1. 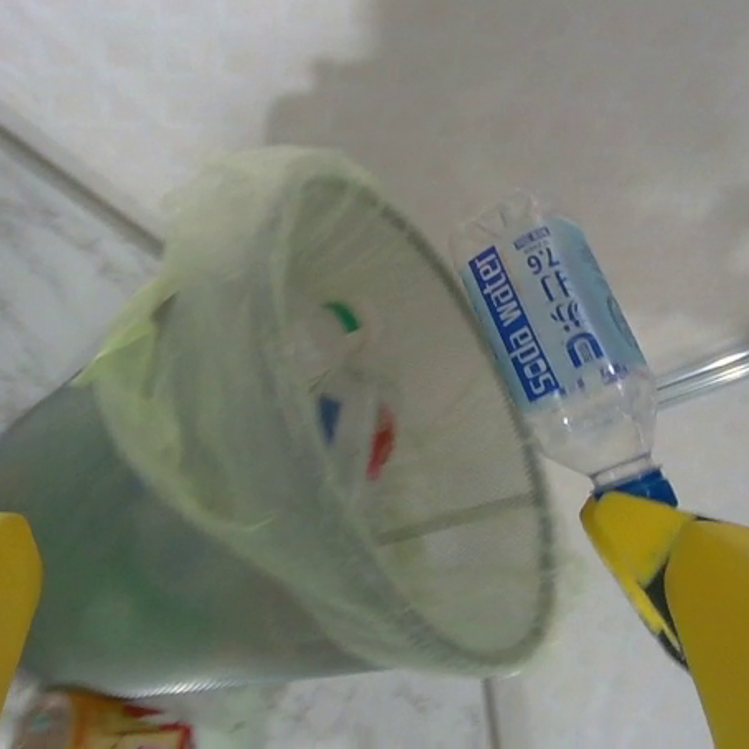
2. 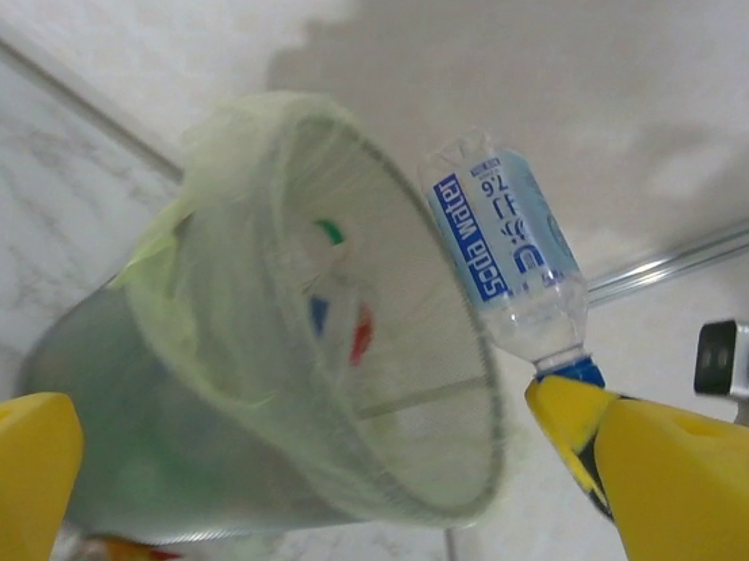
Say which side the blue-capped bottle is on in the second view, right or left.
right
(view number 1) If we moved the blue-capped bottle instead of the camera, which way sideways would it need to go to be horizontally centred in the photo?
left
